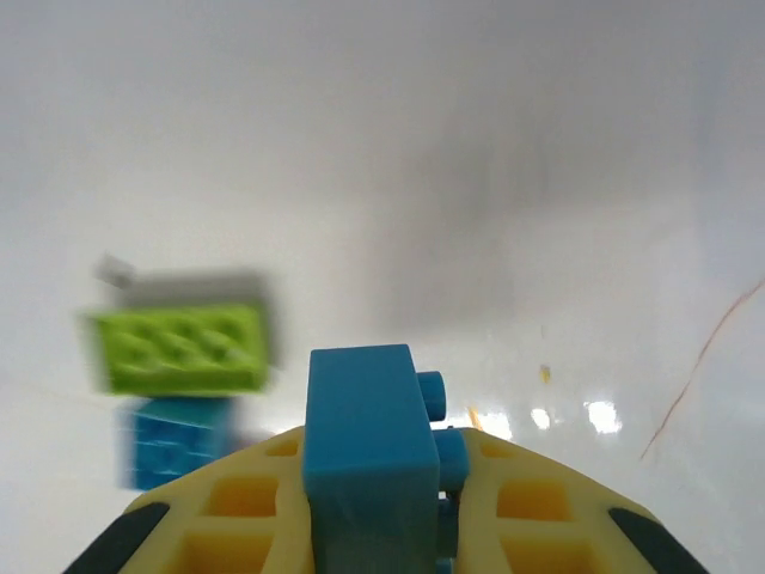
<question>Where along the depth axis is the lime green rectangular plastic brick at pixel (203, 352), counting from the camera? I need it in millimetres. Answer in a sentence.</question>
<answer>In camera coordinates, the lime green rectangular plastic brick at pixel (203, 352) has a depth of 164 millimeters.</answer>
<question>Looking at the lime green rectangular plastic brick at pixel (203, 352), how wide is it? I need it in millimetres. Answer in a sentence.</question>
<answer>The lime green rectangular plastic brick at pixel (203, 352) measures 31 millimeters across.</answer>
